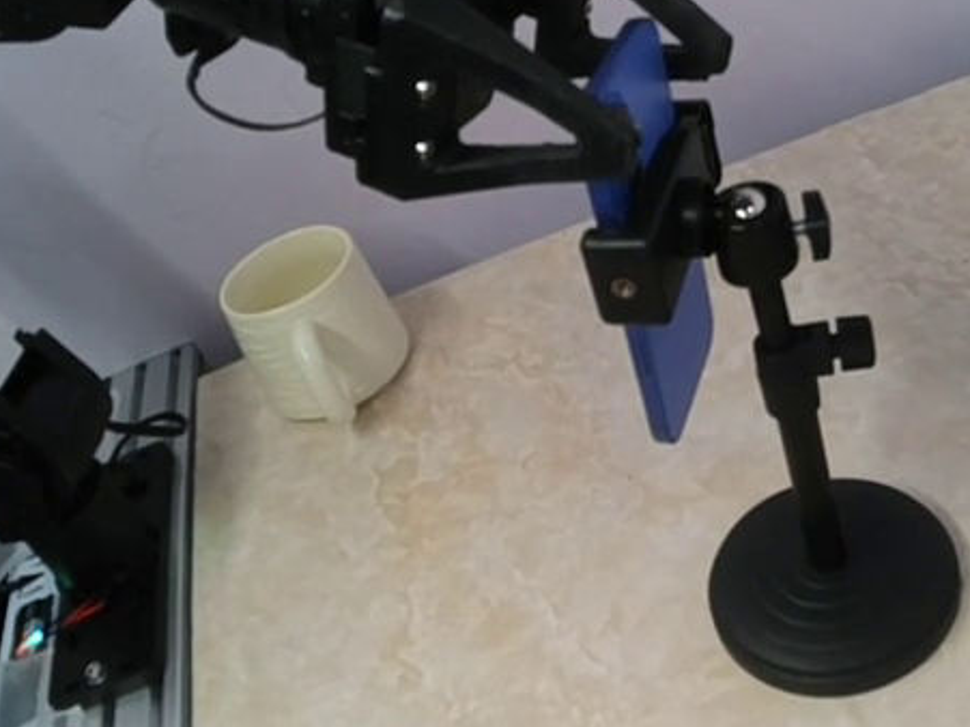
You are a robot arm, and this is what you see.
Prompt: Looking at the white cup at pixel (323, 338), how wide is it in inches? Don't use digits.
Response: four inches

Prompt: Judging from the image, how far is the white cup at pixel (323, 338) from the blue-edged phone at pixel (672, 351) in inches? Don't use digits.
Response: thirteen inches

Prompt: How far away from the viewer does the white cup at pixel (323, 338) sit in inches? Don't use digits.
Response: twenty-five inches

